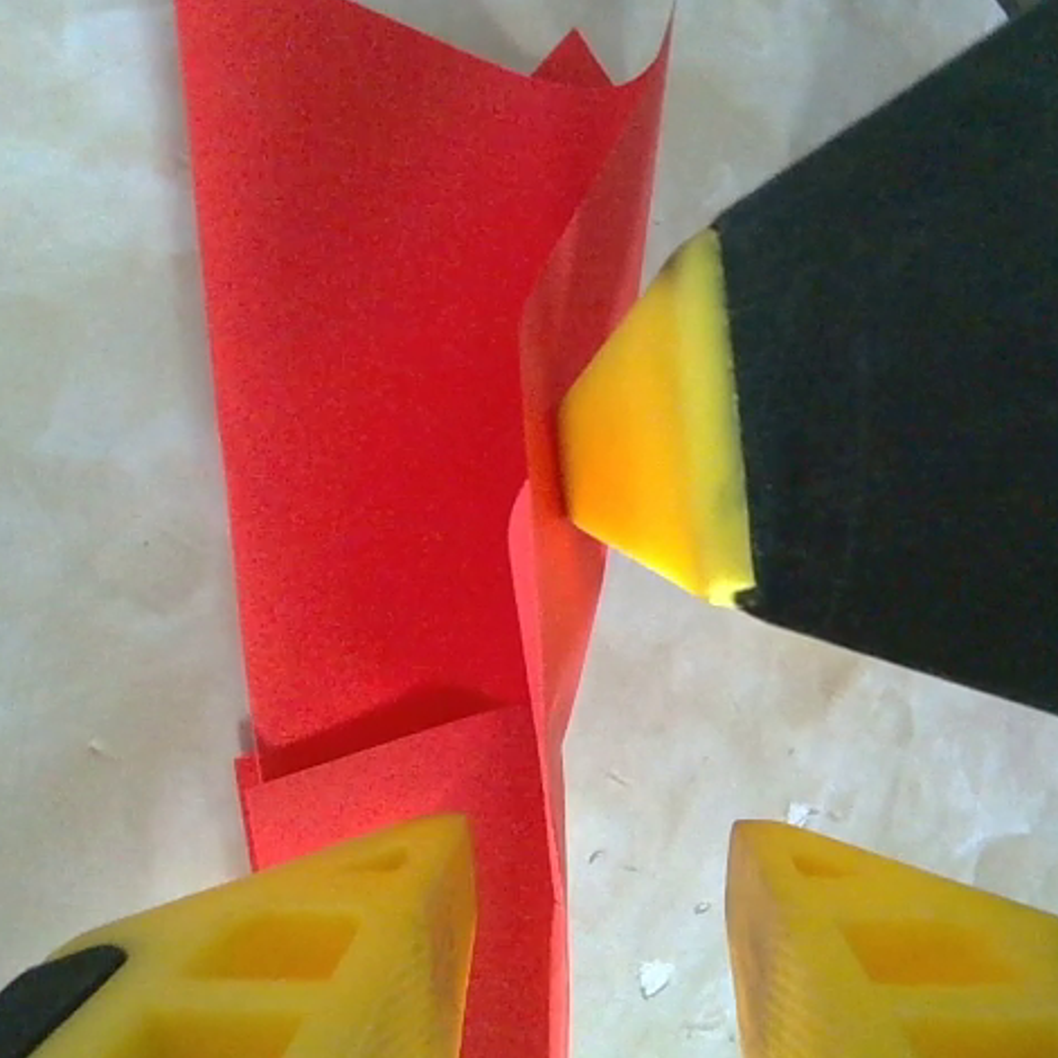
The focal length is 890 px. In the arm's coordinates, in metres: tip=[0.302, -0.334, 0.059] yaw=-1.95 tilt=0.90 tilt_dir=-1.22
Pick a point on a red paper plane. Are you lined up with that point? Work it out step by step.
Red paper plane: at (374, 397)
Going straight down, the gripper lands at: (397, 803)
Error right in the picture ≈ -0.005 m
Error up in the picture ≈ 0.057 m
Picture right, in the arm's axes = (cos(yaw), sin(yaw)) = (cos(-1.95), sin(-1.95)) = (-0.370, -0.929)
Picture up, in the arm's axes = (-sin(yaw), cos(yaw)) = (0.929, -0.370)
Move = error right * picture right + error up * picture up = -0.005 * (-0.370, -0.929) + 0.057 * (0.929, -0.370) = (0.055, -0.016) m
New position = tip + move = (0.302, -0.334) + (0.055, -0.016) = (0.357, -0.350) m
Length of the move = sqrt(0.055^2 + (-0.016)^2) = 0.057 m
Lined up (within 0.02 m)? 0.057 >= 0.02, so no
